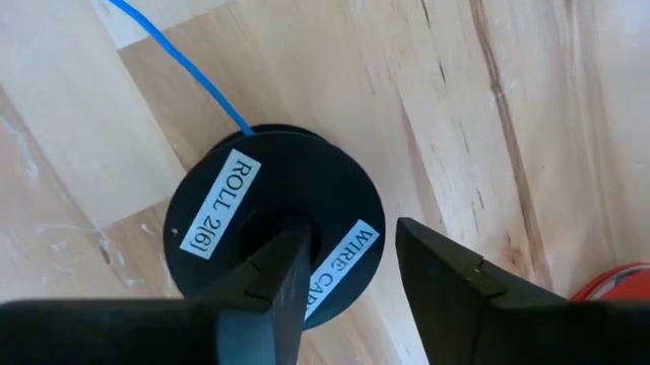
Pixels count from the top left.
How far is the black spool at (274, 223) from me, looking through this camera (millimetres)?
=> 102 mm or so.
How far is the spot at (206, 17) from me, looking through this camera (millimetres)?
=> It's about 102 mm away.
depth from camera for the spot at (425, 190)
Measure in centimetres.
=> Close to 12.9 cm.
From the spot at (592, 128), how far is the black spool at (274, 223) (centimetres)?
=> Just about 13.7 cm.
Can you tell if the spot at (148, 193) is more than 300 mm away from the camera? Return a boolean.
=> False
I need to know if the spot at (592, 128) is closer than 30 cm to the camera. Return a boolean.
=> True
